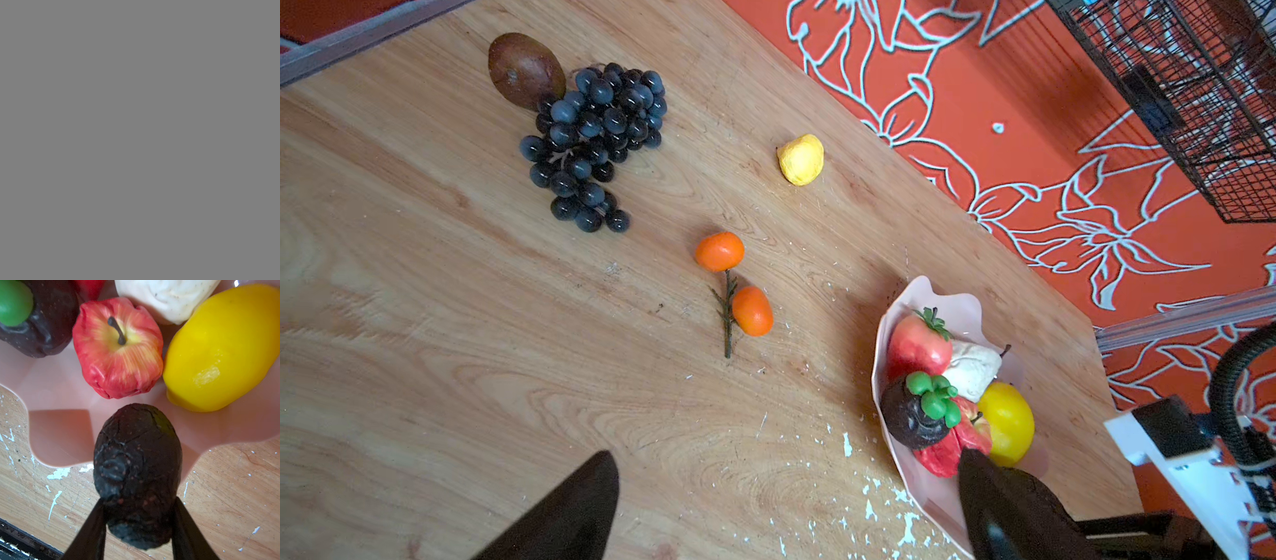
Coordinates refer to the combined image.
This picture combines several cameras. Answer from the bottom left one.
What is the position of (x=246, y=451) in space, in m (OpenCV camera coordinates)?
(0.124, 0.034, 0.184)

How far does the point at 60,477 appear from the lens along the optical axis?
0.21 m

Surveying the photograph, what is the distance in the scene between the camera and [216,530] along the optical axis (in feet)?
0.69

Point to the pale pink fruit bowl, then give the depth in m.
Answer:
(55, 428), 0.136 m

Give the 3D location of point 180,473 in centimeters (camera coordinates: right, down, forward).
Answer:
(2.3, 2.9, 9.1)

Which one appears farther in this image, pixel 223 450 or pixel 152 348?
pixel 223 450

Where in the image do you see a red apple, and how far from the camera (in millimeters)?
(117, 347), 100 millimeters

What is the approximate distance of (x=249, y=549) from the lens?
0.21 meters

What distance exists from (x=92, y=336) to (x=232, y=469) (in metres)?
0.20

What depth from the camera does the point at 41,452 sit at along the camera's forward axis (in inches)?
4.87

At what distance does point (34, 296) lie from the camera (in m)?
0.09

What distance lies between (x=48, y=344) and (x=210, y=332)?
0.11m

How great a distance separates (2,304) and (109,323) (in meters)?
0.06

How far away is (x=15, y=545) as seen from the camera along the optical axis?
0.816ft

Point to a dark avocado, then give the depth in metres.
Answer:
[137, 471], 0.078 metres

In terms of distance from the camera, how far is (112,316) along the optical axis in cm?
9.7

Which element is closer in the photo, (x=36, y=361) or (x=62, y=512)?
(x=36, y=361)

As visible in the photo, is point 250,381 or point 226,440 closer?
point 250,381

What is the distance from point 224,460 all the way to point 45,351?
206mm

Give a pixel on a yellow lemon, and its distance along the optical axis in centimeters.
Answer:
(228, 350), 8.8 centimeters

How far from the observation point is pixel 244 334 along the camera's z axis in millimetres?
85
